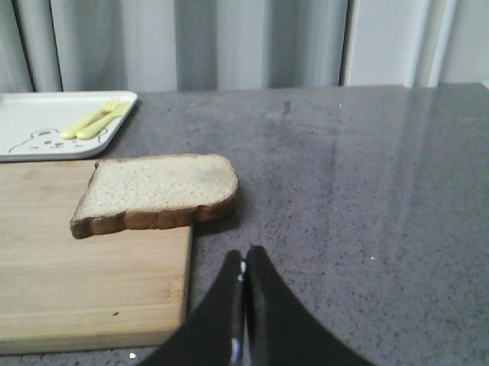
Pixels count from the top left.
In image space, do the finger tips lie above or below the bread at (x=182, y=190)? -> Below.
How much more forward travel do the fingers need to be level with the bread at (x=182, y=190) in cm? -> Around 21.3 centimetres.
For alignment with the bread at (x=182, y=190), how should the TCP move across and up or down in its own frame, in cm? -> Left 5.8 centimetres and down 6.1 centimetres.
